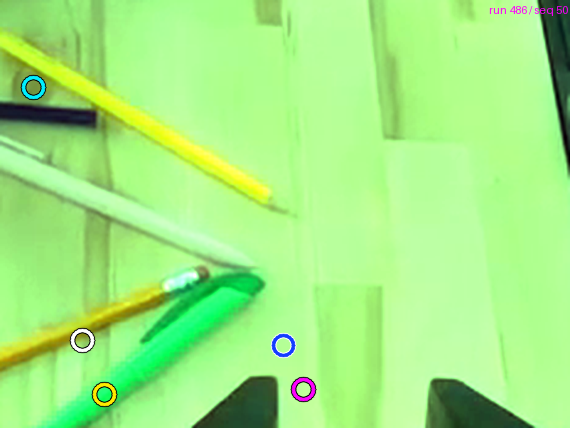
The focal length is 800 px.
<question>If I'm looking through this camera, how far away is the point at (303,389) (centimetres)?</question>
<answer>Close to 32.3 cm.</answer>
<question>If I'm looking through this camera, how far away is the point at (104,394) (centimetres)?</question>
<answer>Roughly 29.9 cm.</answer>
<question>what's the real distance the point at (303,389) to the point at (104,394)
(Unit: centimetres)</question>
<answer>~8.0 cm</answer>
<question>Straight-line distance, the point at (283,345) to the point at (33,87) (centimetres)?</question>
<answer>Just about 15.4 cm.</answer>
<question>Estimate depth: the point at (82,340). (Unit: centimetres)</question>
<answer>The point at (82,340) sits about 31.1 cm away.</answer>
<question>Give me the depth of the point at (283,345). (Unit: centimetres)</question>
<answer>It's roughly 32.9 cm from the lens.</answer>
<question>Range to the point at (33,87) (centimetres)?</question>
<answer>It's 34.8 cm away.</answer>
